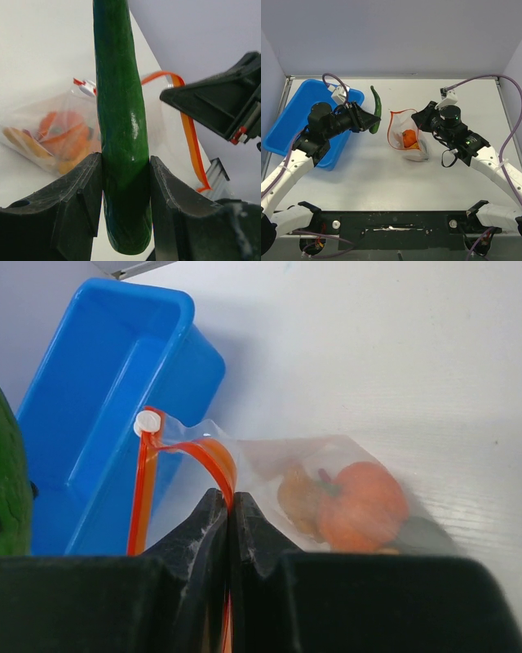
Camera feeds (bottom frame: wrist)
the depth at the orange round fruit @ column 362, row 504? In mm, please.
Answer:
approx. 353mm
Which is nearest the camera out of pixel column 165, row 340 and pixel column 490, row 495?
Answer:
pixel column 490, row 495
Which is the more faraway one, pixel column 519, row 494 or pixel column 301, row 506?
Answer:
pixel column 301, row 506
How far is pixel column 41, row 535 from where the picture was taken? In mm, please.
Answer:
approx. 545mm
